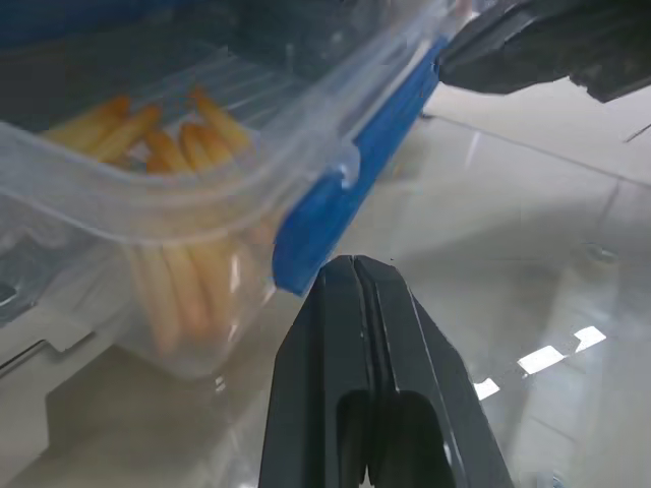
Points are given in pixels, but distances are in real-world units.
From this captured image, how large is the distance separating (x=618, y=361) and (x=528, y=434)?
0.056m

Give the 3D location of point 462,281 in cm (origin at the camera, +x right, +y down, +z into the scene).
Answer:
(6.3, 1.6, 18.4)

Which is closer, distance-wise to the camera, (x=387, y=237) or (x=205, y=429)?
(x=205, y=429)

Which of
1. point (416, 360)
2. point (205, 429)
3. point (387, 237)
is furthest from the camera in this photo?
point (387, 237)

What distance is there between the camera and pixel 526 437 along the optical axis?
134mm

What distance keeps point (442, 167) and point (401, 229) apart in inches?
2.82

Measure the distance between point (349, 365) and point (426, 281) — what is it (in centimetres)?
12.9

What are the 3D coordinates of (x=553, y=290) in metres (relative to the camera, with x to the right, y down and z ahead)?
(0.105, 0.021, 0.183)

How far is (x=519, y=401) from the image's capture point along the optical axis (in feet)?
0.471

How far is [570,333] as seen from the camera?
0.166 metres

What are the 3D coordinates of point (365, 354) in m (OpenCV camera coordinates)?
(0.006, 0.017, 0.063)

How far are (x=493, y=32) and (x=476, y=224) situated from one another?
0.338 ft

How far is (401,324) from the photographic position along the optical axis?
67 millimetres

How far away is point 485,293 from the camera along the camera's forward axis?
180mm

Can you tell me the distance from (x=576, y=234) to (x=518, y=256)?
0.139 feet

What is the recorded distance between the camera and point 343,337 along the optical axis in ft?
0.211

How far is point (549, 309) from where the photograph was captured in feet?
0.572

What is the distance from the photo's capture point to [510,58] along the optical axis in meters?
0.142

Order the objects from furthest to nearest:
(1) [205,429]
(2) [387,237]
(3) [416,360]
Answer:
(2) [387,237]
(1) [205,429]
(3) [416,360]

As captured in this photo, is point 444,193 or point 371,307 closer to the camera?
point 371,307

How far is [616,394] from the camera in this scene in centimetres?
14.7

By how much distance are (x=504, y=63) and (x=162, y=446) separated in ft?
0.581

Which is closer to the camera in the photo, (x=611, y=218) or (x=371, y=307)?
(x=371, y=307)
